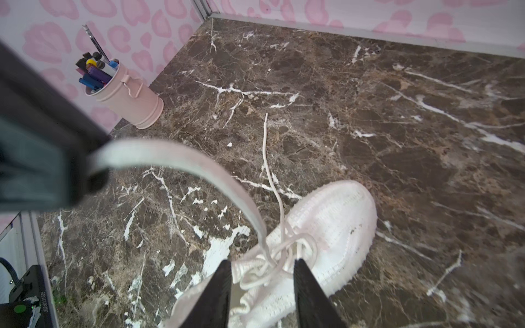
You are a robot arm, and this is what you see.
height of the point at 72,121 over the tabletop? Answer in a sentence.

It's 0.245 m up.

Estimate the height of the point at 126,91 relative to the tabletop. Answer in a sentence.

Its height is 0.086 m.

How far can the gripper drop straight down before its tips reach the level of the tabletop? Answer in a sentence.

The tips are 0.160 m up.

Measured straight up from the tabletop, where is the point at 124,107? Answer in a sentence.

Its height is 0.067 m.

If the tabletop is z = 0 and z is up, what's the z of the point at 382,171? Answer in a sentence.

It's 0.000 m up.

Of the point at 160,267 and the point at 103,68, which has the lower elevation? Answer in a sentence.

The point at 160,267 is lower.

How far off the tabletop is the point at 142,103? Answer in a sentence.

Its height is 0.048 m.

